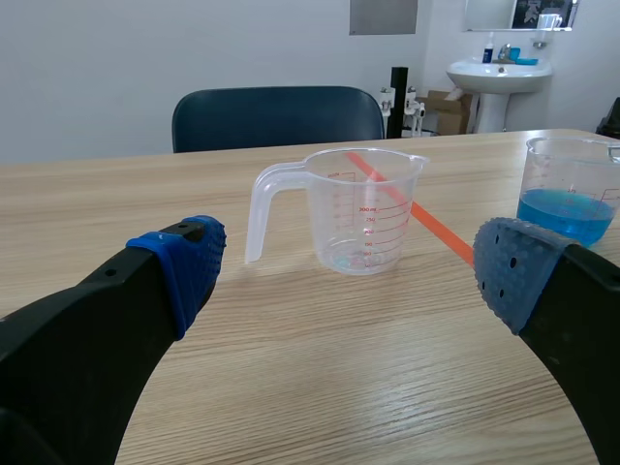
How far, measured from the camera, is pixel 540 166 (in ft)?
1.146

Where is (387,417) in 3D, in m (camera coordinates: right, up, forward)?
(0.039, -0.093, 0.198)

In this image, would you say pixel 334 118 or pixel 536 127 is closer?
pixel 334 118

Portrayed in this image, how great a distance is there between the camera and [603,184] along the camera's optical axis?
0.330 metres

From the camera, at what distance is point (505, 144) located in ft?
2.261

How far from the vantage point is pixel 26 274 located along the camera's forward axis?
12.28 inches

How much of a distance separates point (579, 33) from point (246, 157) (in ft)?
7.997

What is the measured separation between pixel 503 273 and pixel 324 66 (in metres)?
1.903

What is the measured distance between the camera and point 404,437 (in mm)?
188

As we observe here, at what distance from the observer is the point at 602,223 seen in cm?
33.7

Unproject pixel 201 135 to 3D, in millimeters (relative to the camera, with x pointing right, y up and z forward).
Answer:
(-221, 207, 755)

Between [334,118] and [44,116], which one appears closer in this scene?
[334,118]

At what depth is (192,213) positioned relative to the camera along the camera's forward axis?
0.419 m

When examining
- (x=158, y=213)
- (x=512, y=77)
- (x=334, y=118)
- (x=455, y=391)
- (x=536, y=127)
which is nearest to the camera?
(x=455, y=391)

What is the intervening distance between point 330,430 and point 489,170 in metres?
0.488

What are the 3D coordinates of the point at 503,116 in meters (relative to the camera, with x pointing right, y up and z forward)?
(1.177, 0.761, 2.344)

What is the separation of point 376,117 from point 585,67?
2.090m

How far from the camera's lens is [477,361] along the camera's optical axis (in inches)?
9.11

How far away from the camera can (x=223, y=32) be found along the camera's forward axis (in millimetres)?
1268

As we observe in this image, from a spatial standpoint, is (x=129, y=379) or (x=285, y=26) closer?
(x=129, y=379)

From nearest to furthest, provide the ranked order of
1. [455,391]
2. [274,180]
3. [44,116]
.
[455,391] → [274,180] → [44,116]

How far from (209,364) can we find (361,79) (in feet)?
6.867

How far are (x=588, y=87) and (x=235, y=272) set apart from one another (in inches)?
105.65
